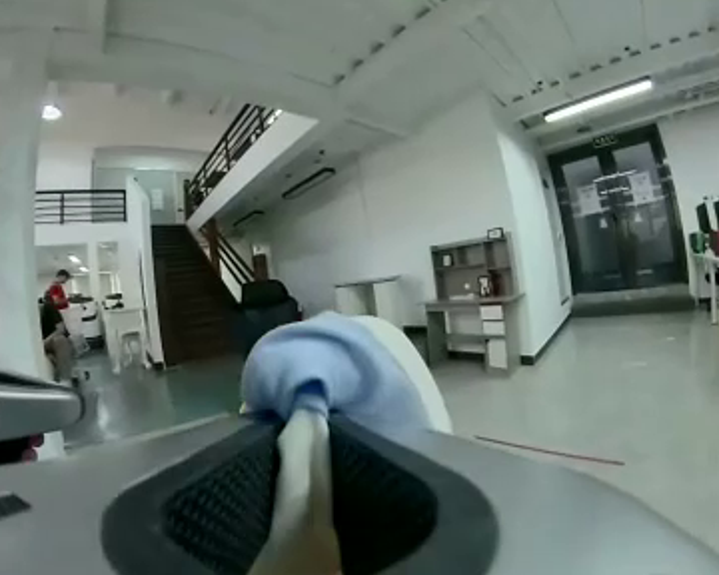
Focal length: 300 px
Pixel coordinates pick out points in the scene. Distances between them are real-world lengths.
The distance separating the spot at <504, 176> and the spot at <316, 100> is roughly 1933 millimeters.
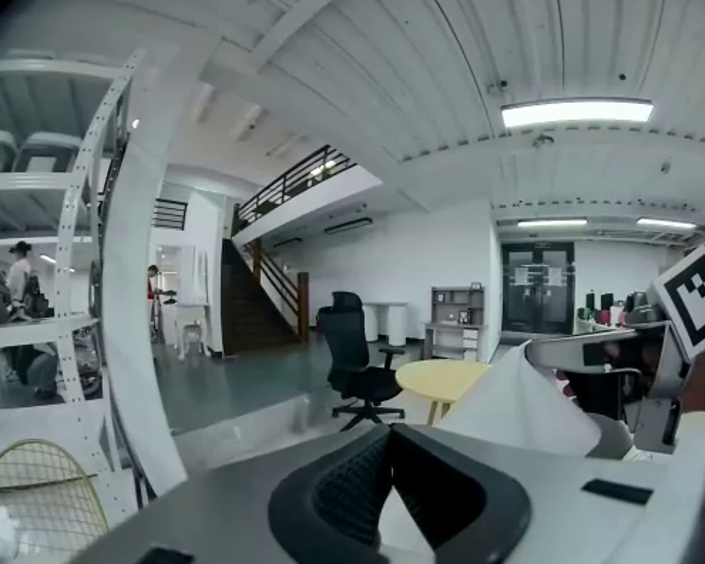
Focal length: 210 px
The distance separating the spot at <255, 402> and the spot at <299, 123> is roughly 2344 millimeters.
